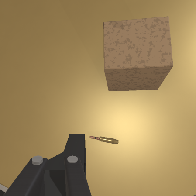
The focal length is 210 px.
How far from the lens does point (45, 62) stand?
1.066 feet

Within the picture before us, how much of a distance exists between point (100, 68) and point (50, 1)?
0.502 ft

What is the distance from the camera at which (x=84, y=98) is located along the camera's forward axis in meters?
0.305

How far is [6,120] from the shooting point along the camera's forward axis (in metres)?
0.310

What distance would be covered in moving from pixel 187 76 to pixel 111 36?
137 mm

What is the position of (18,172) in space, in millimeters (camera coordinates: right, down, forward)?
(-115, 107, 291)

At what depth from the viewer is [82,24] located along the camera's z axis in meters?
0.332

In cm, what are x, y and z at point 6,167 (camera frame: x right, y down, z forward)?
(-13.4, 10.2, 29.4)

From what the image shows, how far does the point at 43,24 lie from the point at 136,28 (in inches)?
7.35

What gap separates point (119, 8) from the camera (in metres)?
0.332

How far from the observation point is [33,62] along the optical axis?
1.074ft

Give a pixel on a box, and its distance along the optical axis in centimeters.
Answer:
(137,53), 21.4 centimeters

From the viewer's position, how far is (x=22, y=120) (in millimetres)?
307

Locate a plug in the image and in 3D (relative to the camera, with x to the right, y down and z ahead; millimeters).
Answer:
[105, 139], at (10, 57, 282)

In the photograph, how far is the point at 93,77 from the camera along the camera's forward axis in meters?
0.311
